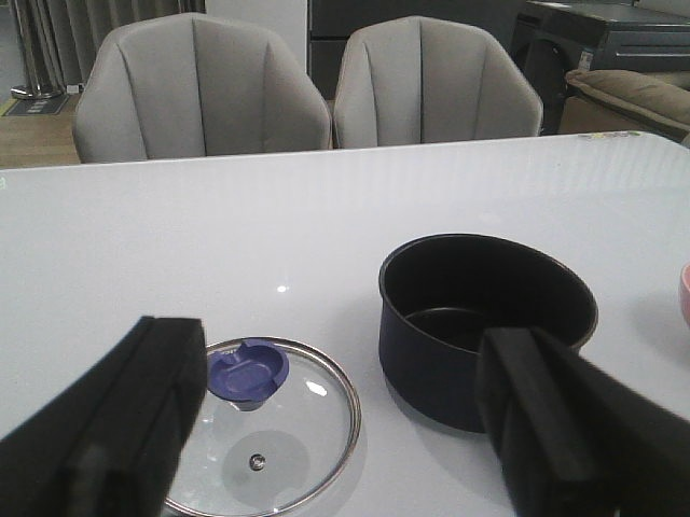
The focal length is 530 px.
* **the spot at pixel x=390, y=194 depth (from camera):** 79.0 centimetres
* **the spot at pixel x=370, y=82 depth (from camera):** 115.7 centimetres
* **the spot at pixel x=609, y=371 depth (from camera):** 48.0 centimetres
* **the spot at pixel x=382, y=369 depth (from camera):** 47.1 centimetres
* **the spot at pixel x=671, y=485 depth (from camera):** 6.4 centimetres
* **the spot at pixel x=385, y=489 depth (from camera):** 37.4 centimetres
